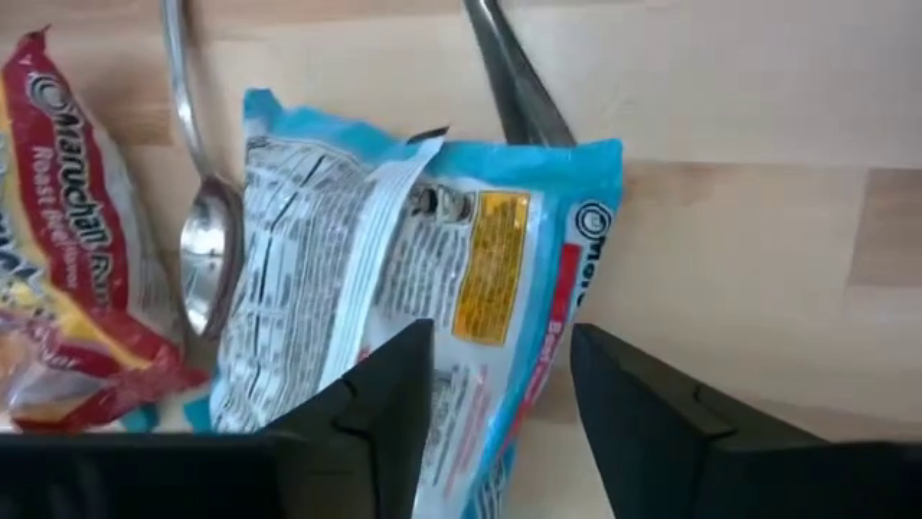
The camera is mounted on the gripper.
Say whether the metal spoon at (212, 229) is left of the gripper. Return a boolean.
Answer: true
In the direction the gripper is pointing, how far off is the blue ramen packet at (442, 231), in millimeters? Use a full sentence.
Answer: For the fingertips to be even with the blue ramen packet at (442, 231), the arm must advance 26 mm.
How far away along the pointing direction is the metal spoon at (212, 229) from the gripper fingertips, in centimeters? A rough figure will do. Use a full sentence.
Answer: Moving straight along its axis, the tool tip reaches the level of the metal spoon at (212, 229) after 8 cm.
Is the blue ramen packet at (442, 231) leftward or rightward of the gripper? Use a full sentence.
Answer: With the gripper as reference, the blue ramen packet at (442, 231) sits to the left.
